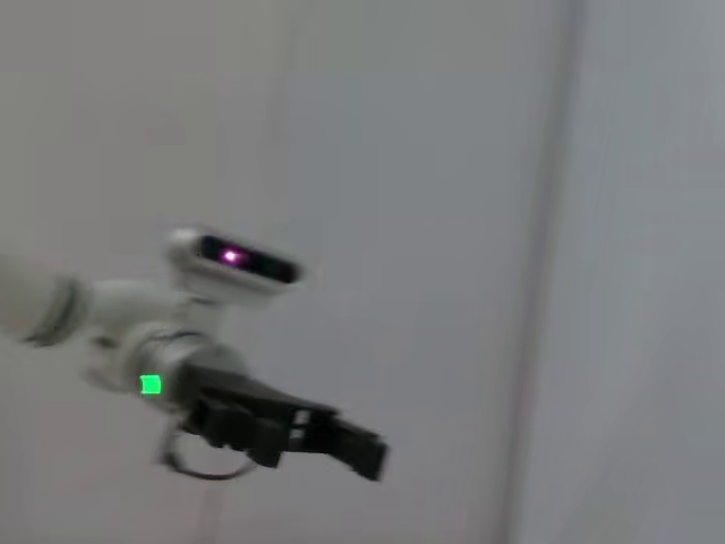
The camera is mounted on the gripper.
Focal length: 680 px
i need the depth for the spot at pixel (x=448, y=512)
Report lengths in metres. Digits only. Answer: 0.822
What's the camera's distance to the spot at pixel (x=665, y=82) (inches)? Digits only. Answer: 24.9
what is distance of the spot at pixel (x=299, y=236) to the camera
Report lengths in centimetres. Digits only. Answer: 74.1
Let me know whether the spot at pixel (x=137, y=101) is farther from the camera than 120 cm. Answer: no
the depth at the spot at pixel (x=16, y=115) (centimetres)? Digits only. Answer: 66.4
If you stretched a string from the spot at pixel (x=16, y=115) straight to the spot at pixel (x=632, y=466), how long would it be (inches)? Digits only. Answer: 26.0
